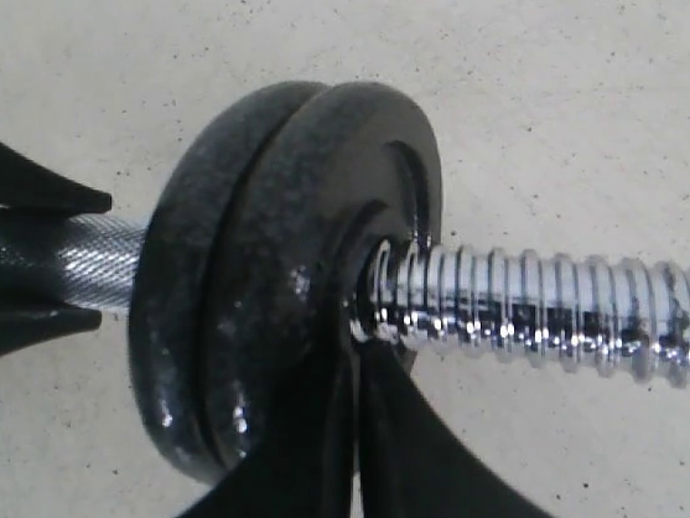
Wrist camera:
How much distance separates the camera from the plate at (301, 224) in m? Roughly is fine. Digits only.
0.10
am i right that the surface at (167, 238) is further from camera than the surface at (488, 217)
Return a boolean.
False
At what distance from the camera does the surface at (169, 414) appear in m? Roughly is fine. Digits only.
0.09
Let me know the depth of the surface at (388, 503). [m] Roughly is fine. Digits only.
0.07
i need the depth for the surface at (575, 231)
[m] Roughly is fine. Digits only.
0.18
